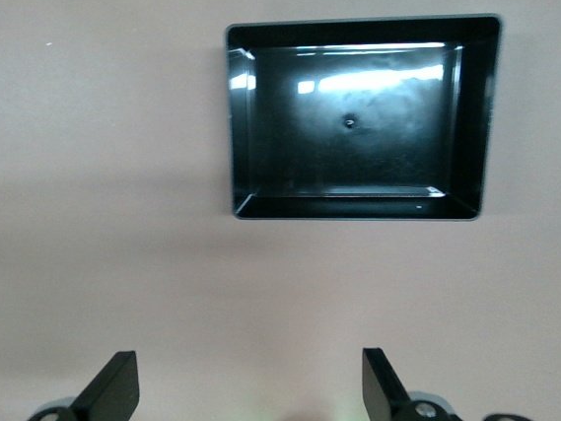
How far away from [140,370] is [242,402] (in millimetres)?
199

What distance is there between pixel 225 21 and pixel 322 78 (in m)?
0.16

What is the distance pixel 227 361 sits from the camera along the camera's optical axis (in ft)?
2.23

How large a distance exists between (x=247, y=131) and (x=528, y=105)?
1.333 feet

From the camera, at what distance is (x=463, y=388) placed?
25.77 inches

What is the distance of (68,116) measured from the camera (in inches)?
23.62

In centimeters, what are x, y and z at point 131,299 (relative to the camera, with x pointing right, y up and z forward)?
(-26.3, -15.7, 66.7)

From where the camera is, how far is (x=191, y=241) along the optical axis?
633mm

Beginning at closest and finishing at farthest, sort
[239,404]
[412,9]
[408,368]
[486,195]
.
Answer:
[412,9]
[486,195]
[408,368]
[239,404]

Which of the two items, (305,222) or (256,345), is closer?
(305,222)

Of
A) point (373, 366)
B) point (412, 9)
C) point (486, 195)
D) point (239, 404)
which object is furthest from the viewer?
point (239, 404)

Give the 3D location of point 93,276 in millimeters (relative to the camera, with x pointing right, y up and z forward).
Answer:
(-330, -116, 662)

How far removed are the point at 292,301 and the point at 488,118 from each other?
0.40 metres

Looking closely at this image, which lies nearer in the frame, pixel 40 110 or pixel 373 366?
pixel 373 366

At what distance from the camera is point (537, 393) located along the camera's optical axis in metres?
0.65

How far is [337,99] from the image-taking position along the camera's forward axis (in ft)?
1.85

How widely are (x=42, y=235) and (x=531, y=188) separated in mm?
795

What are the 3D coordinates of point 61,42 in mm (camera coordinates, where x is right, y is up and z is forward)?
(-333, 255, 575)

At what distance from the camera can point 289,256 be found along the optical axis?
0.62 metres

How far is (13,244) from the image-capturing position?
659mm

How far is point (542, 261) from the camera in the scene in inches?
23.34

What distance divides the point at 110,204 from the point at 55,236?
0.12m

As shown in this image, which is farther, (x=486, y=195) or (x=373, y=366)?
(x=486, y=195)
